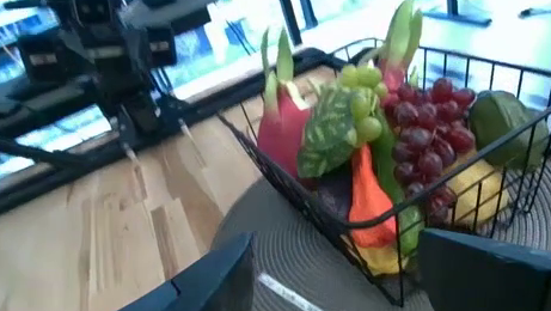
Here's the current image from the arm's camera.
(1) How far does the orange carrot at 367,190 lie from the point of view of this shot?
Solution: 290mm
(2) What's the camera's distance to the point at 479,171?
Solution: 300mm
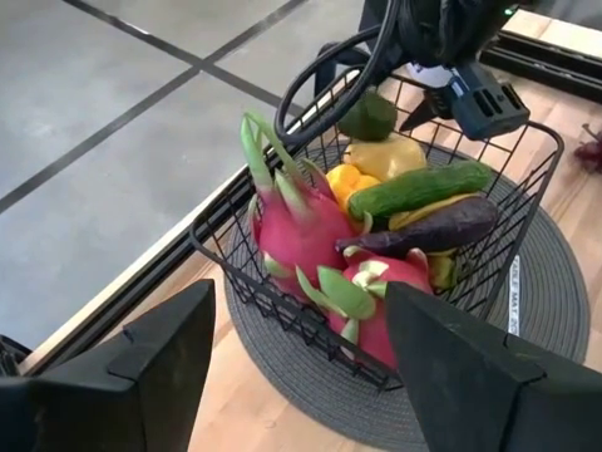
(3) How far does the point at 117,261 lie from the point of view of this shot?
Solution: 1395mm
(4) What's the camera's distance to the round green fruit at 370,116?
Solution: 427mm
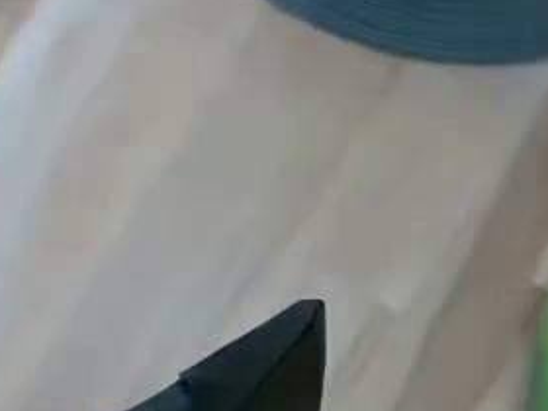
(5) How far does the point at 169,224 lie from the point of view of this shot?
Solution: 316mm
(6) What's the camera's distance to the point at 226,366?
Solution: 82mm
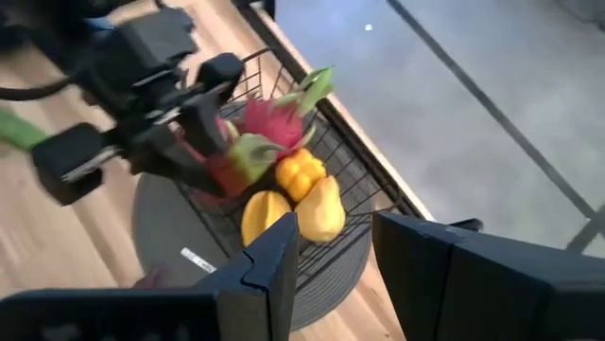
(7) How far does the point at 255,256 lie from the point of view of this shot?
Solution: 70mm
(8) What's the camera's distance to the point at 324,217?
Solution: 419mm
